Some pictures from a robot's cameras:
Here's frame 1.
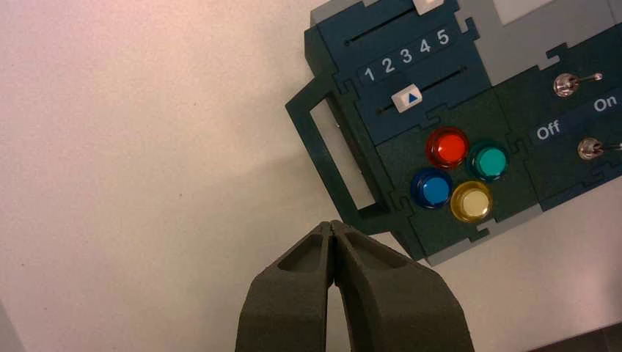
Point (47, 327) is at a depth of 34.1 cm.
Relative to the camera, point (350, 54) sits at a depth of 22.7 cm.
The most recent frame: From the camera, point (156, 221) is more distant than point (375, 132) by 8.7 cm.
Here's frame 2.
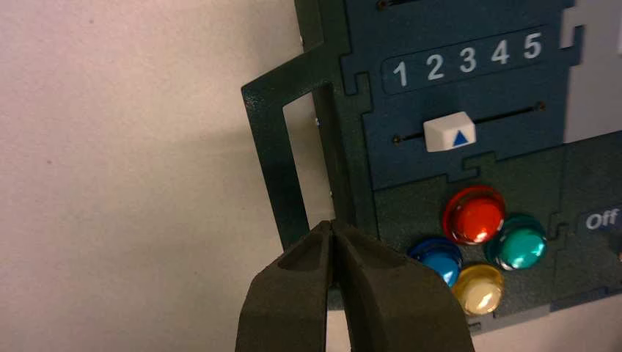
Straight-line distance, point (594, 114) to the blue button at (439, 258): 10.0 cm.
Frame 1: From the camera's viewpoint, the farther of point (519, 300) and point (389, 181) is point (519, 300).
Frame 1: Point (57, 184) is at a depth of 31.5 cm.
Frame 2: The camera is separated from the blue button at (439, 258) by 15.6 cm.
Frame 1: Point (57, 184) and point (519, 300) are 50.5 cm apart.
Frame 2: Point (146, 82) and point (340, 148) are 10.7 cm apart.
